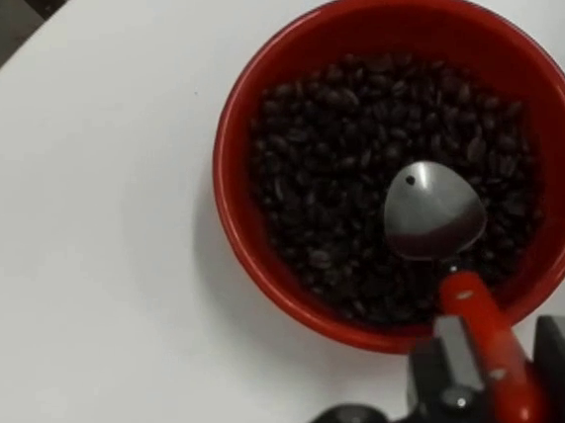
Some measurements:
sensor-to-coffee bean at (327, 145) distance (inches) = 13.5
